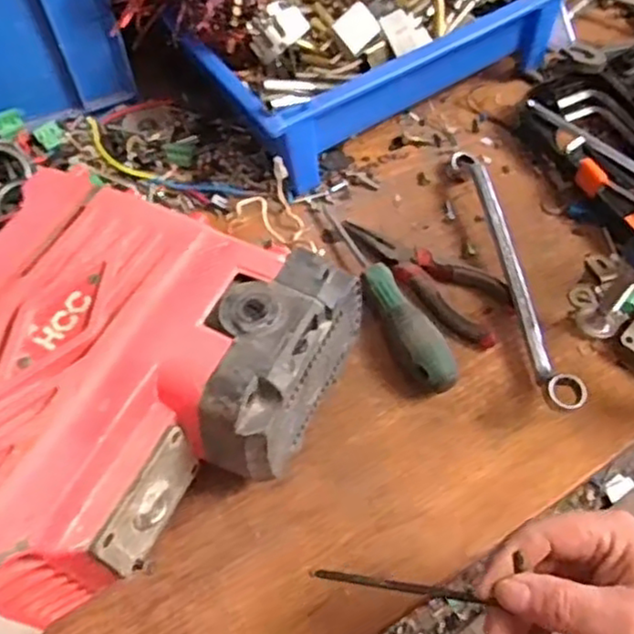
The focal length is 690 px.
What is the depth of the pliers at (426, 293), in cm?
53.2
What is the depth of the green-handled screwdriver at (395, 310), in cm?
51.9
